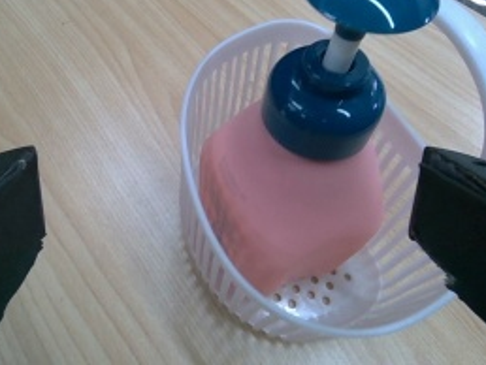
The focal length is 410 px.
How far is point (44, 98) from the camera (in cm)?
29.5
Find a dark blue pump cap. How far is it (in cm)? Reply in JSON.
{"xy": [321, 104], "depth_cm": 12.4}
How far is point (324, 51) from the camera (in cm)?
12.4
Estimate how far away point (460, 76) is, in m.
0.311
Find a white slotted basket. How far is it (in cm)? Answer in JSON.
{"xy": [383, 292], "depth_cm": 20.9}
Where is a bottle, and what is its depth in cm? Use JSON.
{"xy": [289, 164], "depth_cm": 13.9}
